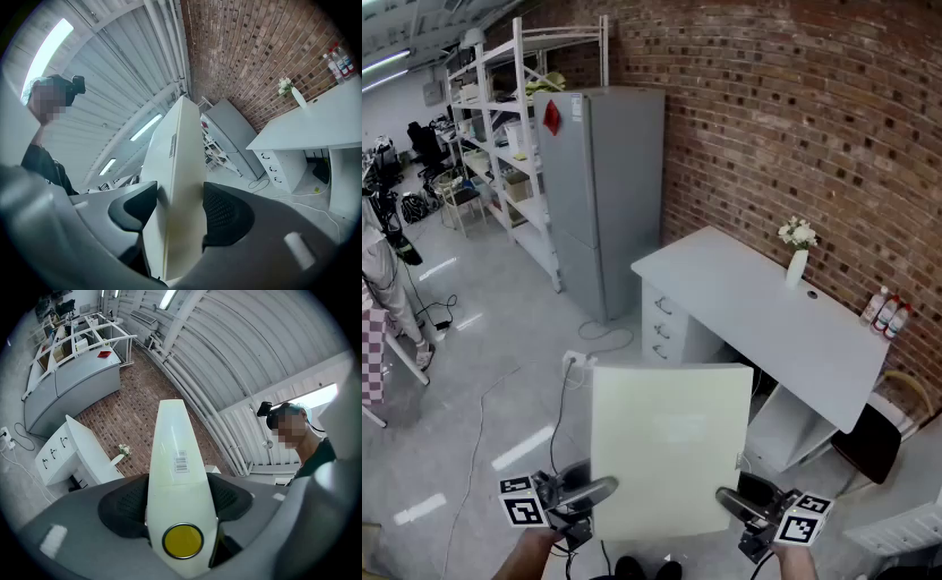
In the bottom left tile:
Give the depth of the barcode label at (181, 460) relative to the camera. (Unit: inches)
The camera is 4 inches from the barcode label at (181, 460).
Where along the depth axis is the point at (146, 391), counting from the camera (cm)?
Approximately 146 centimeters.
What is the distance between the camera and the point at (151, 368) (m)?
It's about 1.63 meters away.
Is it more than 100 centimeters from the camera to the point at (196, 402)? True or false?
true
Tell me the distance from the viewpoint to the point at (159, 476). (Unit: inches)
3 inches, roughly.
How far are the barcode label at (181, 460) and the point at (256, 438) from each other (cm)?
~226 centimeters
